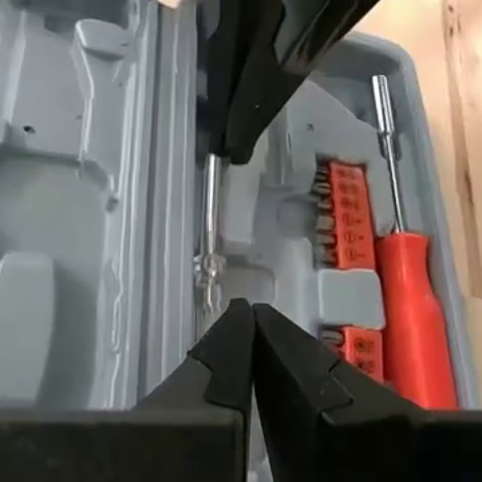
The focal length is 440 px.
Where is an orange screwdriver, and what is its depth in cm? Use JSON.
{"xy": [417, 366], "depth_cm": 15.8}
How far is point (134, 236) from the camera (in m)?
0.138
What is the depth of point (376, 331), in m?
0.162
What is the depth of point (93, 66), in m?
0.164
